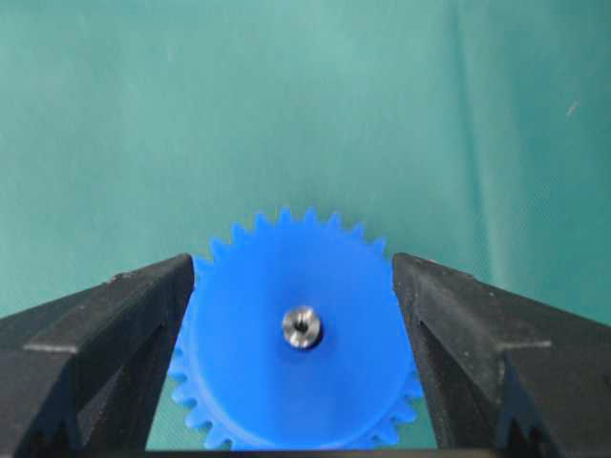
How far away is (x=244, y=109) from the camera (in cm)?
25.1

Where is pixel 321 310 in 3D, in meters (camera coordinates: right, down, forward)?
(0.006, 0.023, 0.197)

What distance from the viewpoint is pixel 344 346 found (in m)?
0.19

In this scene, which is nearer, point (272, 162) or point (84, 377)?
point (84, 377)

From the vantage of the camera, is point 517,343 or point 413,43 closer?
point 517,343

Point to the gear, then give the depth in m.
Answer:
(242, 344), 0.192 m

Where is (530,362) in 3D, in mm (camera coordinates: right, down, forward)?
(31, 17, 83)

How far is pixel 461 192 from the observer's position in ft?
0.81

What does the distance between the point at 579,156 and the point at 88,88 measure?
0.20 meters

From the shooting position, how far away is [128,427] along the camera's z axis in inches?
4.79

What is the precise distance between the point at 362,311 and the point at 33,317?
0.390 feet

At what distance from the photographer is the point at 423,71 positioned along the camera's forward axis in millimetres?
261

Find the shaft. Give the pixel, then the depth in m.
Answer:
[301, 326], 0.194 m

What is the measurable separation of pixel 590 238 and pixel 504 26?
9.9 cm

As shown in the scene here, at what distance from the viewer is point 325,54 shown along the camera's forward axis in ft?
0.85

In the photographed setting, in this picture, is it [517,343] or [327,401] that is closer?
[517,343]

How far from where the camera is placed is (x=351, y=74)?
0.848 ft

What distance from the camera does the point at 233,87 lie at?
254 mm

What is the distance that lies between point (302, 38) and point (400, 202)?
8.2 centimetres
